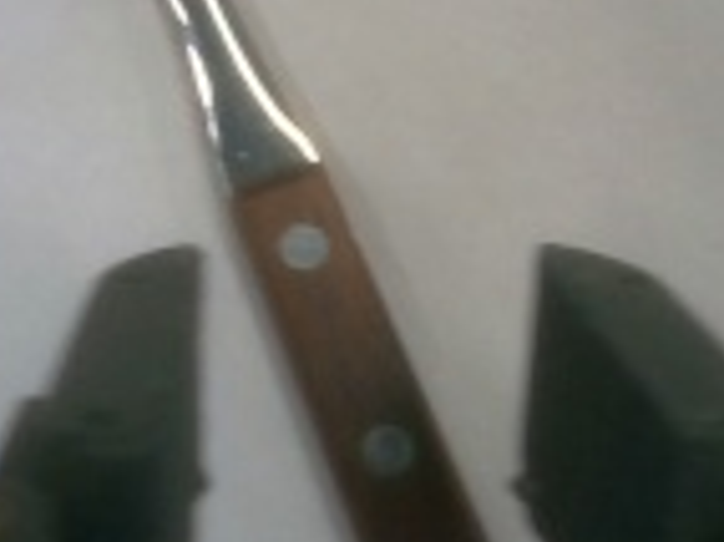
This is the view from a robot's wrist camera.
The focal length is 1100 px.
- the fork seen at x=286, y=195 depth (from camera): 14.6 centimetres.
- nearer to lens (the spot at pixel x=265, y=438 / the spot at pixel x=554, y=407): The spot at pixel x=554, y=407.
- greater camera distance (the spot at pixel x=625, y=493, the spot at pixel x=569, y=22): The spot at pixel x=569, y=22.
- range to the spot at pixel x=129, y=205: 14.9 centimetres.
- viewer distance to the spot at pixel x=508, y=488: 14.4 centimetres.
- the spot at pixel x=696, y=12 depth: 15.5 centimetres.
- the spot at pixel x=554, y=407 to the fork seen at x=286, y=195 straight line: 5.9 centimetres.
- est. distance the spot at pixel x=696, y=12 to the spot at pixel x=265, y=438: 8.3 centimetres.
